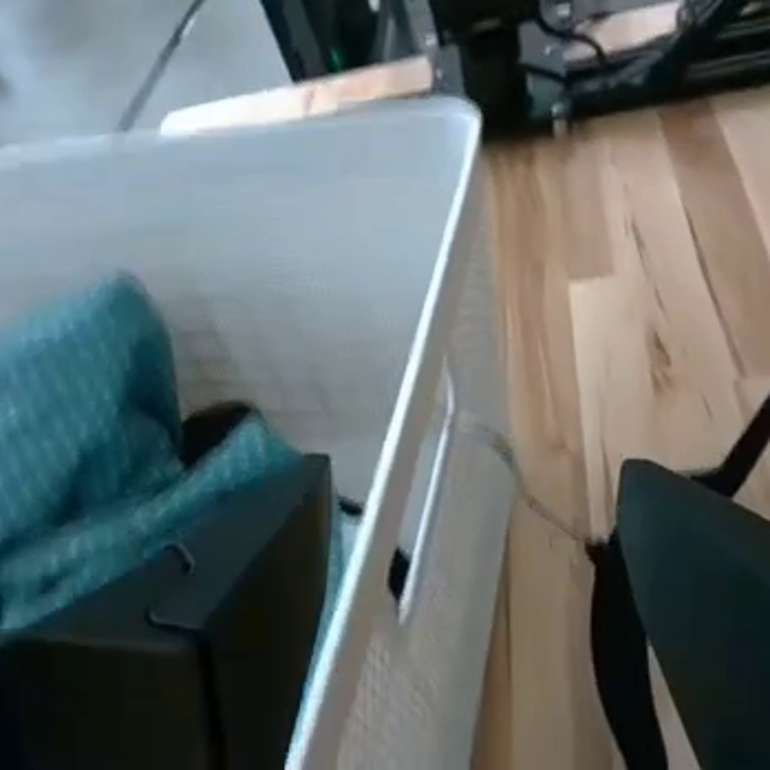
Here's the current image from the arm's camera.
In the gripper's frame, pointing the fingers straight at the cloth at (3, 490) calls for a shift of 185 mm to the left and 91 mm down.
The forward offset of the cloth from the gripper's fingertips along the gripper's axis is 169 mm.
